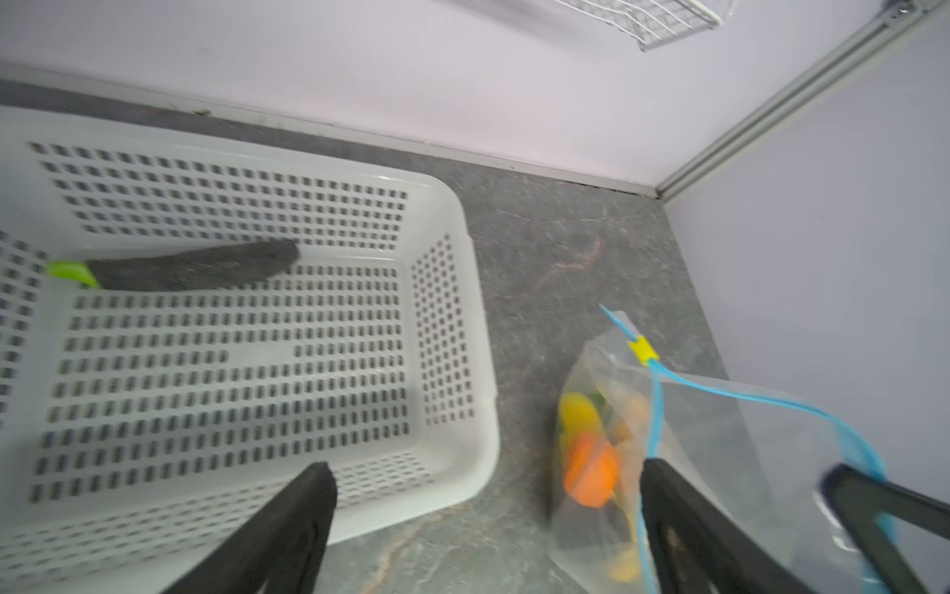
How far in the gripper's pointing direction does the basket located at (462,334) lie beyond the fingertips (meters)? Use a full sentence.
The gripper's remaining advance to be level with the basket located at (462,334) is 0.194 m.
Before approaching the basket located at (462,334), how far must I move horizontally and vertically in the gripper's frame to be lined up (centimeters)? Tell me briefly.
Shift 1.3 cm left and 8.0 cm down.
